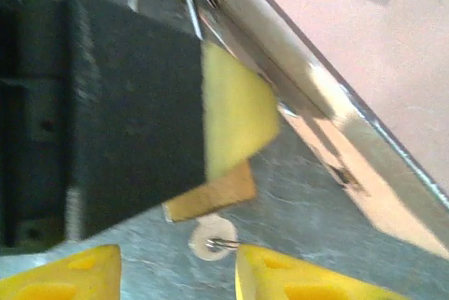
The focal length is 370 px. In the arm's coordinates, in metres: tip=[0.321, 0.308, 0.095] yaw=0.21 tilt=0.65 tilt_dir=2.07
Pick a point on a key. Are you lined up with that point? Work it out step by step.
Key: at (209, 237)
Where the gripper would land, going straight down: (214, 230)
Gap right in the image ≈ -0.003 m
Gap up in the image ≈ -0.003 m
Image right, in the arm's axes = (cos(yaw), sin(yaw)) = (cos(0.21), sin(0.21)) = (0.978, 0.208)
Image up, in the arm's axes = (-sin(yaw), cos(yaw)) = (-0.208, 0.978)
Move = gap right × image right + gap up × image up = -0.003 × (0.978, 0.208) + (-0.003) × (-0.208, 0.978) = (-0.002, -0.004) m
Goal = tip + move = (0.321, 0.308) + (-0.002, -0.004) = (0.319, 0.304) m
Length of the move = √((-0.002)² + (-0.004)²) = 0.004 m
Lined up (within 0.02 m)? 0.004 < 0.02, so yes
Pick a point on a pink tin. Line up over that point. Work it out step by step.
Pink tin: at (361, 17)
Where the gripper would land, going straight down: (214, 230)
Gap right in the image ≈ 0.045 m
Gap up in the image ≈ 0.057 m
Image right, in the arm's axes = (cos(yaw), sin(yaw)) = (cos(0.21), sin(0.21)) = (0.978, 0.208)
Image up, in the arm's axes = (-sin(yaw), cos(yaw)) = (-0.208, 0.978)
Move = gap right × image right + gap up × image up = 0.045 × (0.978, 0.208) + 0.057 × (-0.208, 0.978) = (0.032, 0.065) m
Goal = tip + move = (0.321, 0.308) + (0.032, 0.065) = (0.353, 0.373) m
Length of the move = √(0.032² + 0.065²) = 0.072 m
Lined up already (within 0.02 m)? 0.072 ≥ 0.02, so no
